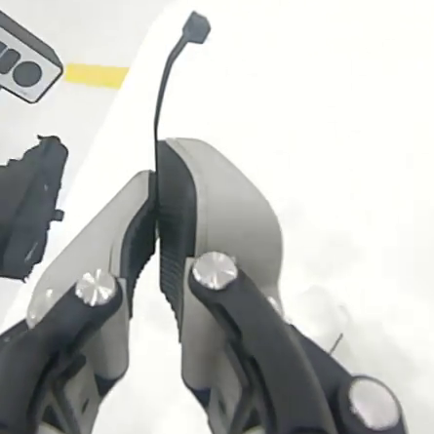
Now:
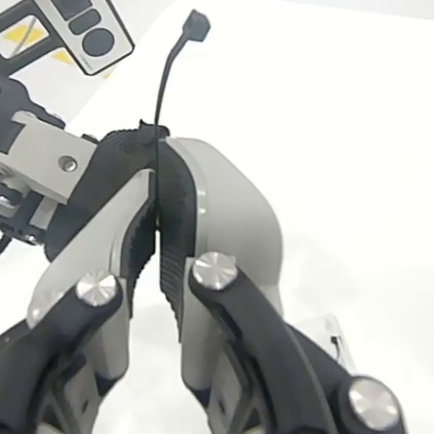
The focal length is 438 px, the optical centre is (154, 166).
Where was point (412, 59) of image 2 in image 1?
[385, 5]
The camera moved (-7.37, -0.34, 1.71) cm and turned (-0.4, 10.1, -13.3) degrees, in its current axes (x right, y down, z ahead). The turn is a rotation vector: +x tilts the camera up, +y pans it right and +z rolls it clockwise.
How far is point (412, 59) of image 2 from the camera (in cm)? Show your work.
Same point in image 1: (385, 5)
Lens distortion: small
Without the rotation = (385, 5) rotated by (0.4, -10.1, 13.3) degrees = (323, 59)
Parallax in x = 323 - 412 = -89 px
Pixels from centre = 323 - 154 = 169 px
Depth = (focal length · move right - pixels from centre · move ahead) / parallax = (438 · (-7.37) - 169 · 1.71) / (-89) = (-3228.06 - 288.99) / (-89) = -3517.05 / (-89) = 39.5 cm
